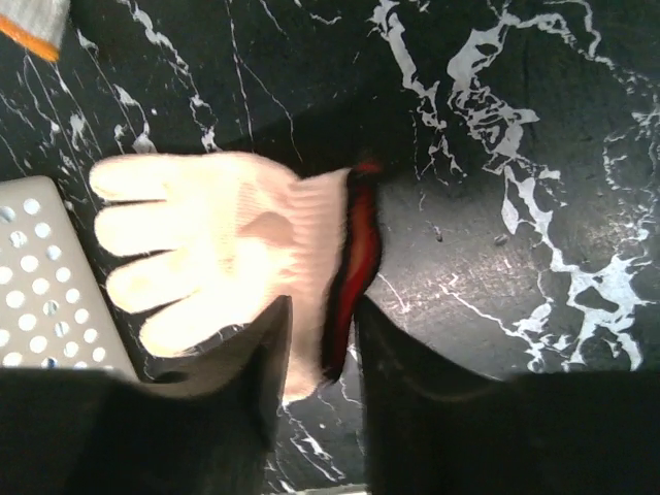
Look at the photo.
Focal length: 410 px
<question>What is the Euclidean distance between pixel (x=409, y=173) and pixel (x=350, y=60)? Give it in cm. Digits only.</question>
<answer>5.6</answer>
<question>Estimate the camera's range to pixel (x=350, y=60). Give it in cm. Digits only.</question>
<answer>17.4</answer>
<question>If I'm looking through this camera, how far away is pixel (x=403, y=184)? Give it in cm. Digits only.</question>
<answer>18.8</answer>
<question>Pixel (x=409, y=173) — depth? Give it in cm. Digits only.</question>
<answer>18.5</answer>
<question>Need the farther of pixel (x=421, y=216) and pixel (x=147, y=140) from the camera.</question>
<answer>pixel (x=147, y=140)</answer>
<question>i need the depth for pixel (x=315, y=40)
Give it in cm. Digits only.</question>
<answer>17.5</answer>
<question>What's the distance to pixel (x=639, y=290) from the camera position? Give it in cm. Digits only.</question>
<answer>17.3</answer>
